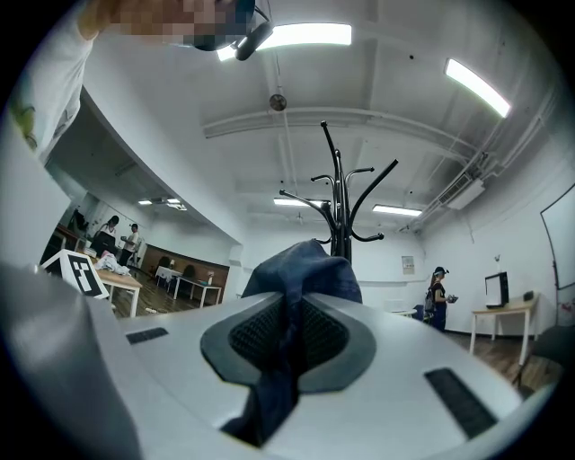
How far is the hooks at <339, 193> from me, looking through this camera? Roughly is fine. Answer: 41 centimetres.
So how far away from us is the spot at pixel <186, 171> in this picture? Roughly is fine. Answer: 189 centimetres.
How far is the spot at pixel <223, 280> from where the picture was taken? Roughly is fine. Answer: 370 centimetres.
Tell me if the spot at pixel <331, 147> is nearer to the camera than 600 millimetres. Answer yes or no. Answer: Yes.
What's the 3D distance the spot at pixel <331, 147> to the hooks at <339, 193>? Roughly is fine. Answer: 17 centimetres.
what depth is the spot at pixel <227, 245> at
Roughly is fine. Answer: 402 centimetres.
